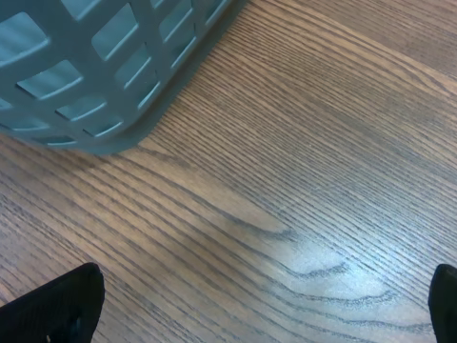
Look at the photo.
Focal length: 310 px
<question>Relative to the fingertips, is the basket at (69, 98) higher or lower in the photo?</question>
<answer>higher</answer>
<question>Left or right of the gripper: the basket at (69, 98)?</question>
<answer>left</answer>
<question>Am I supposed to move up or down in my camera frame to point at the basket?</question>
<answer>up</answer>
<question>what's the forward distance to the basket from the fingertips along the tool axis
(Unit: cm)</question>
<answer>5.3</answer>
